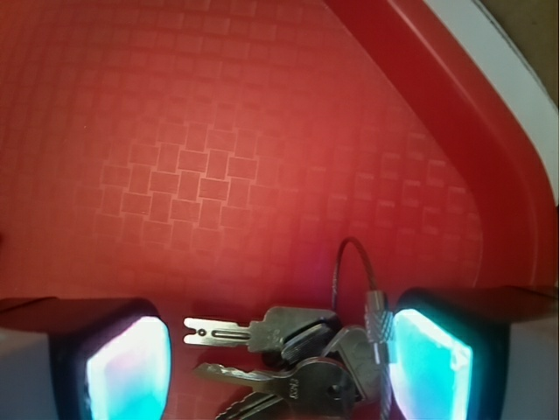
From the lens, the keys seen at (301, 350) is about 9.2 cm away.
The depth of the spot at pixel (123, 25) is 10.9 cm.
The spot at pixel (451, 90) has a depth from the camera of 9.3 cm.
The distance from the camera to the spot at pixel (551, 205) is 8.8 cm.
From the viewpoint of this photo, the spot at pixel (500, 67) is 11.1 cm away.
